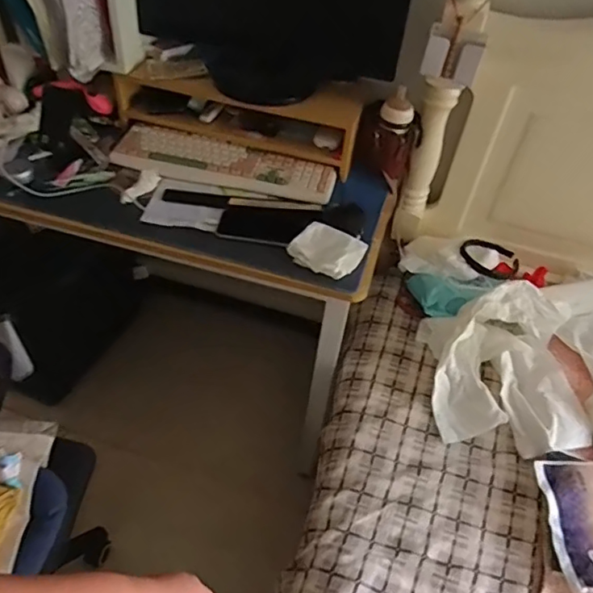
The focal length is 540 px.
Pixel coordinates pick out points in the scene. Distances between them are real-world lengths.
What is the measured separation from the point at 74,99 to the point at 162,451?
3.049 ft

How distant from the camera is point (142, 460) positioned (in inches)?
58.28

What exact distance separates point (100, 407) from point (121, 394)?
67 millimetres

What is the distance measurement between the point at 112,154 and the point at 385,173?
0.53 meters

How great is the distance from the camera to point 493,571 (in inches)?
31.75

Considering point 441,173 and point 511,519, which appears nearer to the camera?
point 511,519

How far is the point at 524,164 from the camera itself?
3.574ft

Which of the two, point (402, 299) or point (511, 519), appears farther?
point (402, 299)

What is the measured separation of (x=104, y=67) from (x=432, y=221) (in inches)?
29.97

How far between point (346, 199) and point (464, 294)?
11.74 inches

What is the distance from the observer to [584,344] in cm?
107.6

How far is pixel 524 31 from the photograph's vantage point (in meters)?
0.94

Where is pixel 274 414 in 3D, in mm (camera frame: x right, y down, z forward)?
(-60, 325, 1482)

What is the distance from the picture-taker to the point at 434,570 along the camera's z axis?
2.636ft

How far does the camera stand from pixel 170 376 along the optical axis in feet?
5.11

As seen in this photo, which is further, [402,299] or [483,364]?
[402,299]

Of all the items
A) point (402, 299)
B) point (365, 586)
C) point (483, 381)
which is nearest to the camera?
point (365, 586)

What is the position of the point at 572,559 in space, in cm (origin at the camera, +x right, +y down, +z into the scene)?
(41.3, 39.3, 80.3)

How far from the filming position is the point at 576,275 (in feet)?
3.92

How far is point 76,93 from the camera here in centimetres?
107.4

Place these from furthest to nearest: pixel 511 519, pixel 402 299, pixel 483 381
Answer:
pixel 402 299
pixel 483 381
pixel 511 519

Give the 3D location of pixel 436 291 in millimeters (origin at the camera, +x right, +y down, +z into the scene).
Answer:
(281, -10, 1073)

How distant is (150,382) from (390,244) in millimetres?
809
